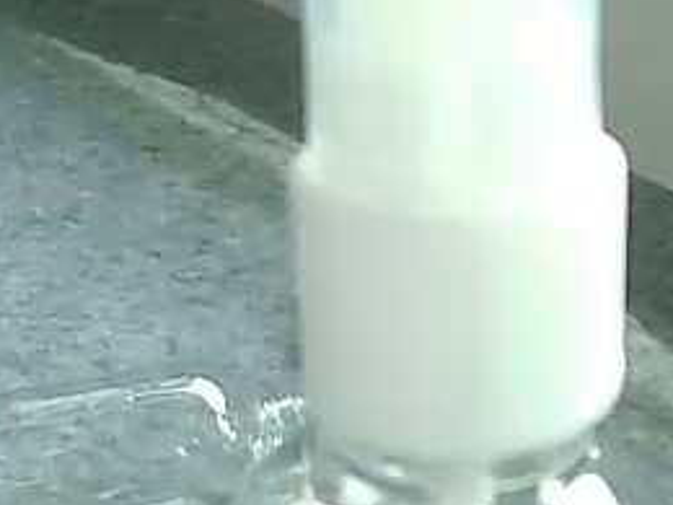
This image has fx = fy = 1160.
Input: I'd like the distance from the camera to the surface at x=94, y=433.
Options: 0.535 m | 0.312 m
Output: 0.312 m
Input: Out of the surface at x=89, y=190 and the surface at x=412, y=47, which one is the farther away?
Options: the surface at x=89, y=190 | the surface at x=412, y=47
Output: the surface at x=89, y=190
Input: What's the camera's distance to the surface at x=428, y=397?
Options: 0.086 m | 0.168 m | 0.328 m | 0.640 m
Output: 0.086 m
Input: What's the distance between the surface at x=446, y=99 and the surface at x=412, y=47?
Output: 0.004 m
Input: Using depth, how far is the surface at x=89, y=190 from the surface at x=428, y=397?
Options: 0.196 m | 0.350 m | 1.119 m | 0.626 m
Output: 0.350 m
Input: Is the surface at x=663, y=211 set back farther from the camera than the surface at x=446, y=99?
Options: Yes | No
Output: Yes
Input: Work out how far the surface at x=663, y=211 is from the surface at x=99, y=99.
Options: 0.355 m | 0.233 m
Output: 0.233 m
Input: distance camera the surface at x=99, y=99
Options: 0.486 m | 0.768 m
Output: 0.486 m
